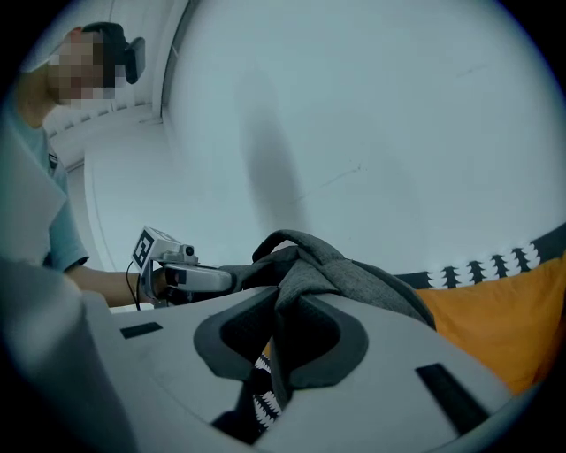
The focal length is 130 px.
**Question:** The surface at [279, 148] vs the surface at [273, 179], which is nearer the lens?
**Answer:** the surface at [279, 148]

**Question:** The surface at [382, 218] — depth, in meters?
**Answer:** roughly 0.280 meters

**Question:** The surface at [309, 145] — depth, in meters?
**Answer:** roughly 0.331 meters

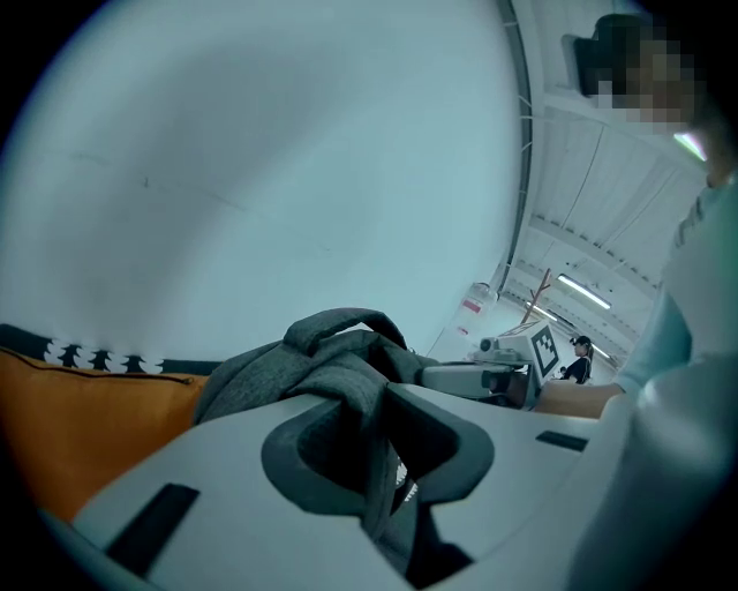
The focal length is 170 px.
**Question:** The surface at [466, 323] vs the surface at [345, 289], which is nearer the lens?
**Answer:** the surface at [345, 289]

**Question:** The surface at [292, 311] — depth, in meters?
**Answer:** roughly 0.376 meters

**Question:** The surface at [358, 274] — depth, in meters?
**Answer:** roughly 0.465 meters

